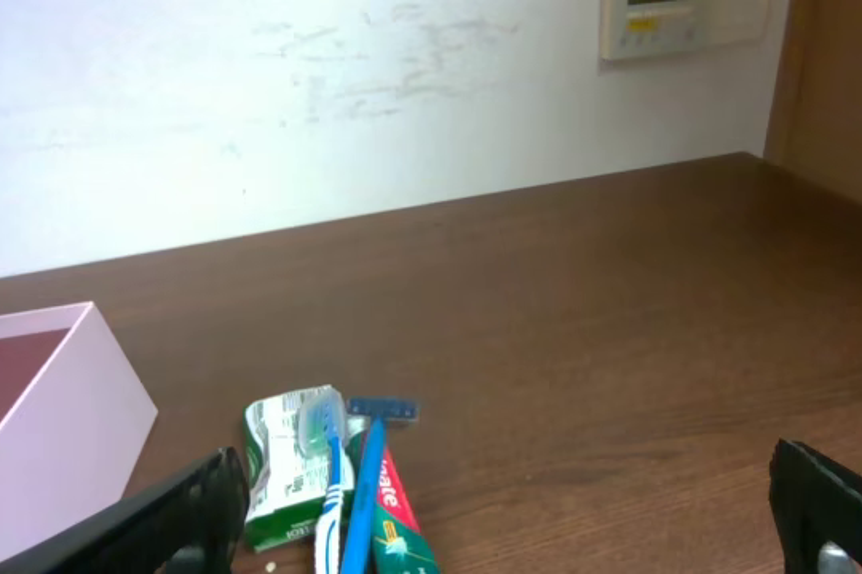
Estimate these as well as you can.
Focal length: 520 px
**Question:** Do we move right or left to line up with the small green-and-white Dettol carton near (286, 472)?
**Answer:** Left, judging by the image.

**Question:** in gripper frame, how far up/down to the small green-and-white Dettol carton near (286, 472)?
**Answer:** Shift 129 mm down.

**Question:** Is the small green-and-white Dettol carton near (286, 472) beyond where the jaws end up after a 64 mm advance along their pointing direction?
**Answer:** Yes.

